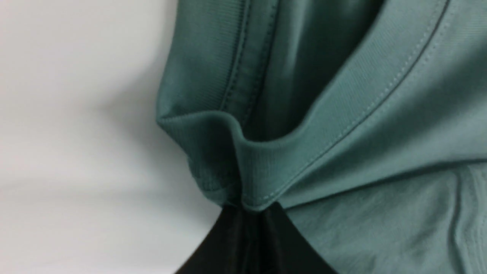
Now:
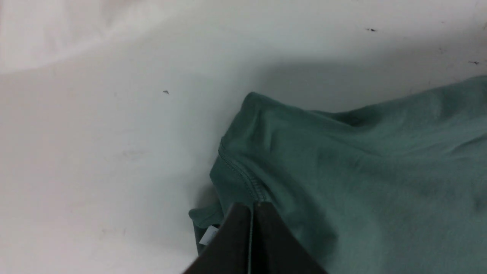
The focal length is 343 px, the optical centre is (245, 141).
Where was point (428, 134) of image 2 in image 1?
out of view
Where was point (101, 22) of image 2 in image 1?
out of view
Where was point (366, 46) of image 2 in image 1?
out of view
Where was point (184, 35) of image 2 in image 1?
out of view
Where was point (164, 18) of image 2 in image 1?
out of view
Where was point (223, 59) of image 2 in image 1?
out of view
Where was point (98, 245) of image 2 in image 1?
out of view
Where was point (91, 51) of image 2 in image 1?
out of view
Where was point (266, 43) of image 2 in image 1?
out of view
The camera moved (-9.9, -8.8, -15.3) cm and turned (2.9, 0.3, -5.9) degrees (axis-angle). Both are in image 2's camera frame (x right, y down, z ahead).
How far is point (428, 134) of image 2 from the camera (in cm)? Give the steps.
In image 1: out of view, so can't triangulate
Estimated depth ≈ 21.7 cm
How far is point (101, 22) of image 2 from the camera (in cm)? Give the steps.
In image 1: out of view, so can't triangulate
Estimated depth ≈ 20.3 cm
